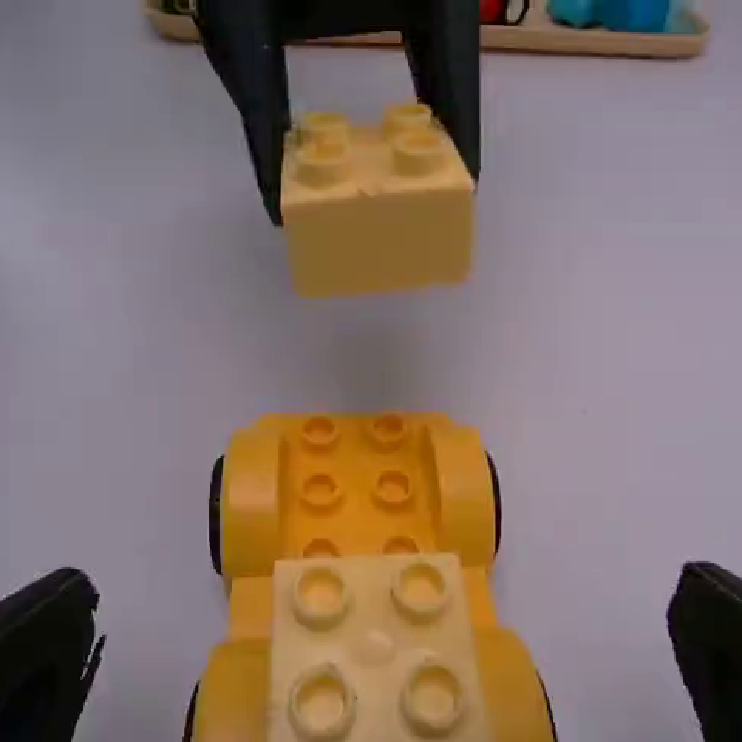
distance, fingertips to the yellow block at column 374, row 200: 0.063 metres
jaws-to-wooden tray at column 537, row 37 translation: 0.097 metres to the right, 0.101 metres up, 0.375 metres forward
